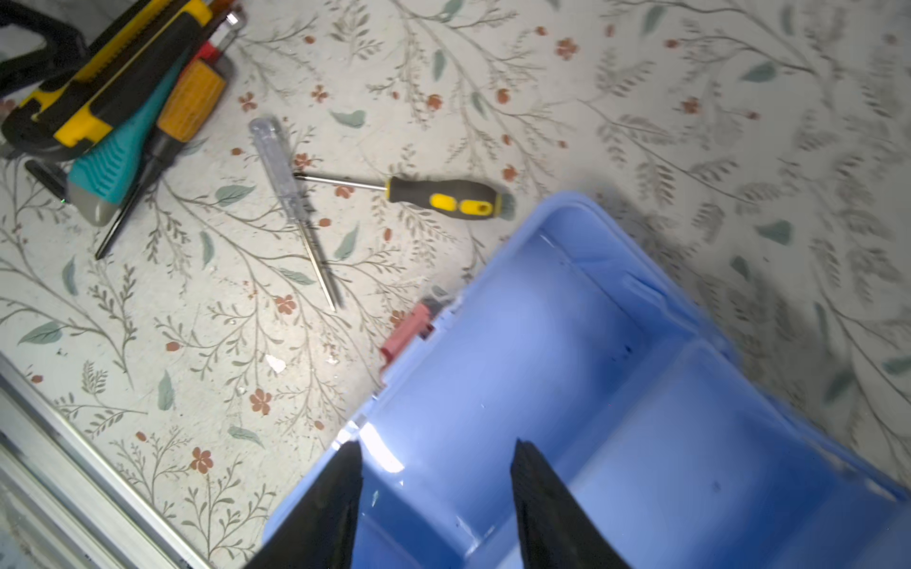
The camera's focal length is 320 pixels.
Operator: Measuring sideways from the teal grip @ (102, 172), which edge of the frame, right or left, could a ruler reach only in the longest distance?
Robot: Right.
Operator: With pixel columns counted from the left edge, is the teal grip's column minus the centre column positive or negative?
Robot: Negative.
